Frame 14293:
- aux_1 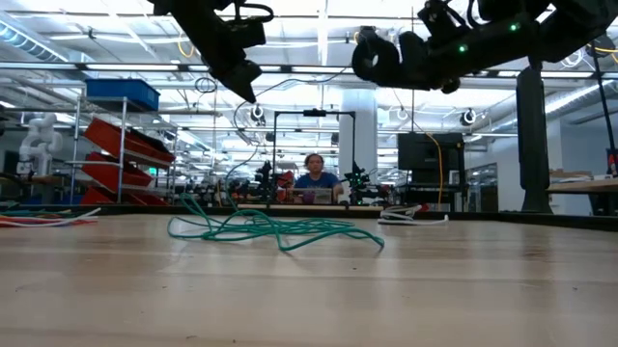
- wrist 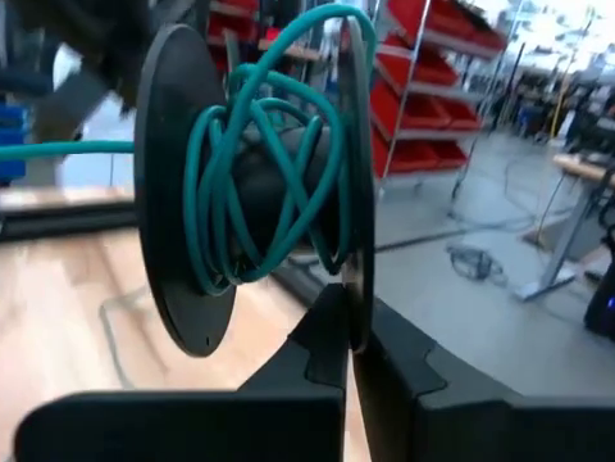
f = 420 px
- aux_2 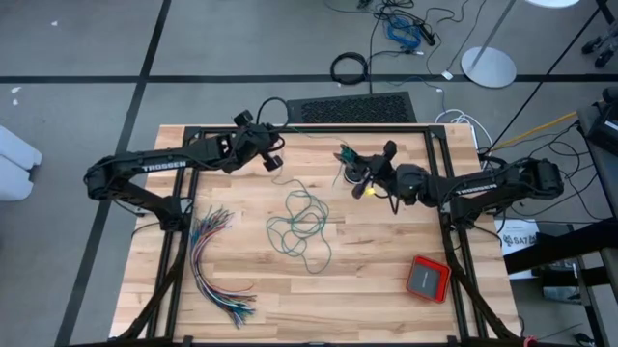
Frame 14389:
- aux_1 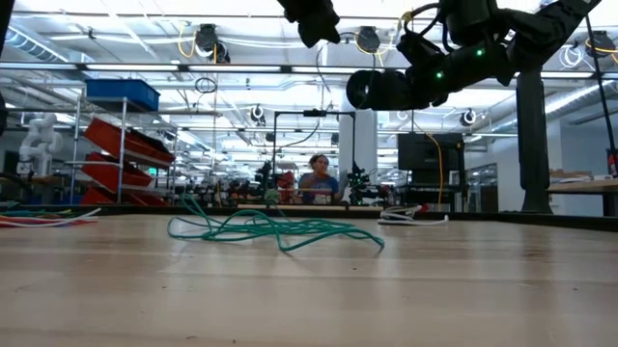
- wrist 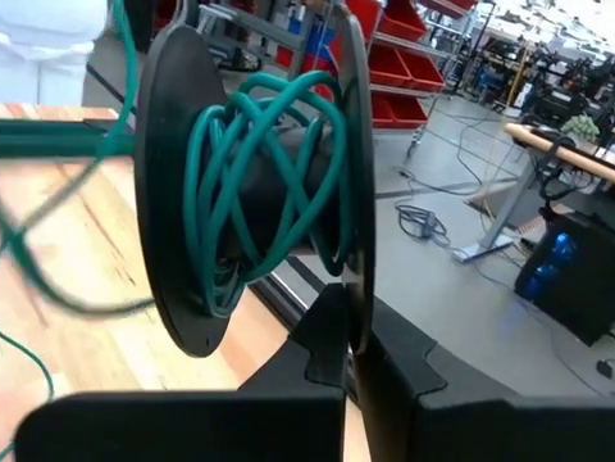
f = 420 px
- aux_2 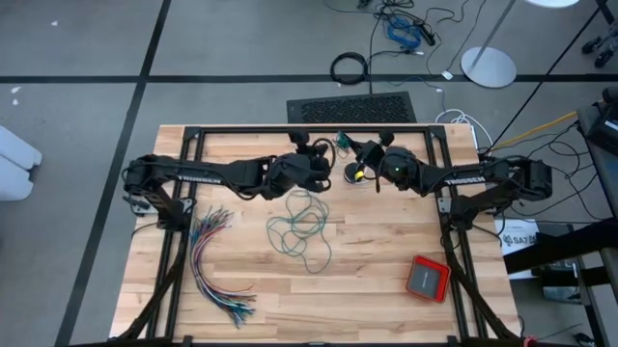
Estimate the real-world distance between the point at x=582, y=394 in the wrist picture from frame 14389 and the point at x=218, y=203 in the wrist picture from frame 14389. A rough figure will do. I get 2.1 metres.
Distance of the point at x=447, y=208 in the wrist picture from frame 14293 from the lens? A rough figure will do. 3.5 metres, roughly.
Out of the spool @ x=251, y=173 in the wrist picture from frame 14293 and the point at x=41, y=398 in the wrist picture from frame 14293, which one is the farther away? The point at x=41, y=398 in the wrist picture from frame 14293, it's more distant.
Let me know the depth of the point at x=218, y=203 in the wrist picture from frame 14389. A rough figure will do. It's about 0.1 metres away.
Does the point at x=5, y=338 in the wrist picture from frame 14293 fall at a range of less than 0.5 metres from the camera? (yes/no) yes
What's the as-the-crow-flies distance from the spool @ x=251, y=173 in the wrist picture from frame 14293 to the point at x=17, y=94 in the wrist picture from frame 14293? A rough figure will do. Roughly 3.3 metres.
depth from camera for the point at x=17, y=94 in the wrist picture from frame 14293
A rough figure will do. The point at x=17, y=94 in the wrist picture from frame 14293 sits about 2.7 metres away.
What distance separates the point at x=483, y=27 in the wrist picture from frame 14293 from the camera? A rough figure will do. 3.1 metres.
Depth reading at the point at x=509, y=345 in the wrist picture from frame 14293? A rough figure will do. Depth: 1.9 metres.
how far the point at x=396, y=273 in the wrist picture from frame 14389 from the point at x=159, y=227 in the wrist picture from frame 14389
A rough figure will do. Approximately 2.0 metres.
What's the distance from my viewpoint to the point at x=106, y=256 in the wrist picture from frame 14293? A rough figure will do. Estimated at 0.5 metres.
